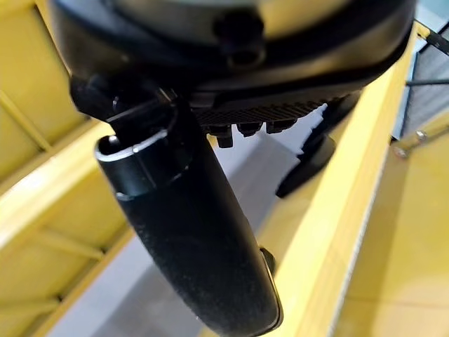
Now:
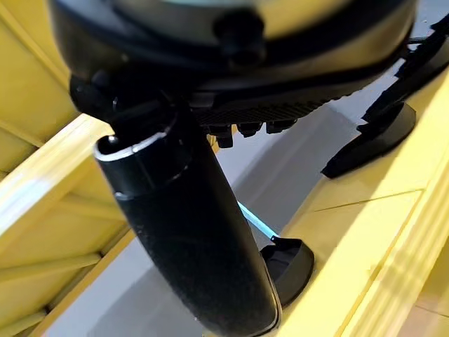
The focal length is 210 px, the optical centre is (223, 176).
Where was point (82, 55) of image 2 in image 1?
on the gripper
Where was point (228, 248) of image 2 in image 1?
on the gripper
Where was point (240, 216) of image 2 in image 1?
on the gripper
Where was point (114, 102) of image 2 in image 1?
on the gripper
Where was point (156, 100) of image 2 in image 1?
on the gripper
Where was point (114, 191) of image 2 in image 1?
on the gripper
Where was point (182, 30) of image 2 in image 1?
on the gripper
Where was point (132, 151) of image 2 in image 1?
on the gripper
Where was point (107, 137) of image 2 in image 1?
on the gripper
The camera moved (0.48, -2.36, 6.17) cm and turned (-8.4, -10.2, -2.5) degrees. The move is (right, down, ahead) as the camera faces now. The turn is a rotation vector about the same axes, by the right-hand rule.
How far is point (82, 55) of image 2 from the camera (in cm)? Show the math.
In image 1: it moves with the camera, so can't triangulate
Depth by eye ~ 4.6 cm
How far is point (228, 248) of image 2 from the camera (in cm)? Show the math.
In image 1: it moves with the camera, so can't triangulate
Depth by eye ~ 6.5 cm
